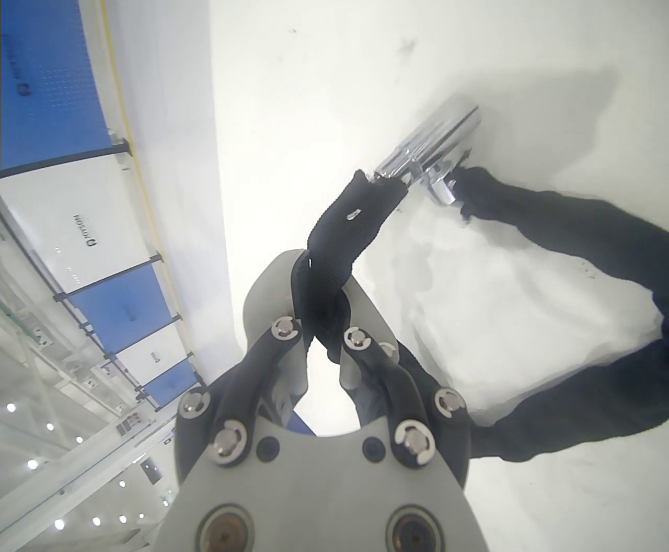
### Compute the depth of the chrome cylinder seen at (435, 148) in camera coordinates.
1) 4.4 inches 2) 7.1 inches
1)

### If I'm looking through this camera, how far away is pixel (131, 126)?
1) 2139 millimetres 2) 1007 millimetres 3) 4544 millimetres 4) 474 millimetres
1)

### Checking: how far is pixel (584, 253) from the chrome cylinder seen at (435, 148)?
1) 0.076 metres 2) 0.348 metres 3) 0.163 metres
1)

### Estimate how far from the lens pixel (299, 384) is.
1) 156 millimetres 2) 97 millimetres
2)

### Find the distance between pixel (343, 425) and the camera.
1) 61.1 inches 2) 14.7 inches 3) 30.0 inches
2)

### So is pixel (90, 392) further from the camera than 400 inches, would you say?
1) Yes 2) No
2)

